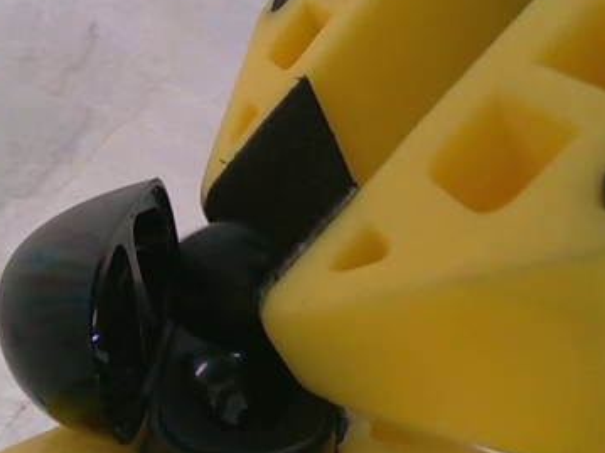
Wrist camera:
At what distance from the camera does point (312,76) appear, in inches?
3.2 in
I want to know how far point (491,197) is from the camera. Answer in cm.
6.3 cm
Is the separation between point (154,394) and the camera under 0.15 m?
Yes
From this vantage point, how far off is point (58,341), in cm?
6.1 cm
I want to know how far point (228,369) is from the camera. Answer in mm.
74 mm
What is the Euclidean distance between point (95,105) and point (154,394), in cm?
37.3 cm
